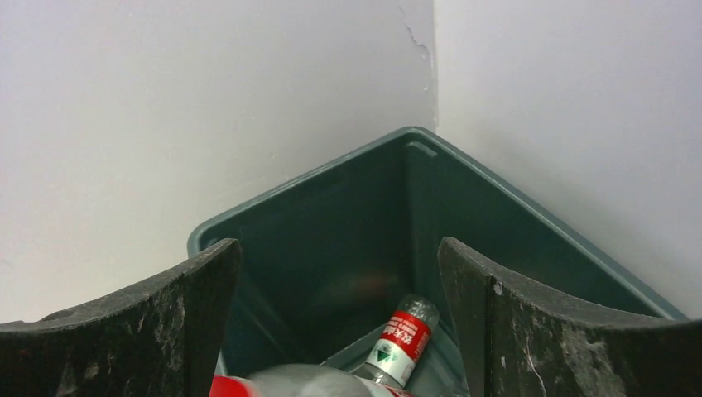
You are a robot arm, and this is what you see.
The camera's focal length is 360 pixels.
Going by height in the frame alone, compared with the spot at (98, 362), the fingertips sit higher.
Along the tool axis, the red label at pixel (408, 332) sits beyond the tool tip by 8.7 centimetres.
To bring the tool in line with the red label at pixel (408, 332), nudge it right.
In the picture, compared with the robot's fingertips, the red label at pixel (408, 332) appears lower.
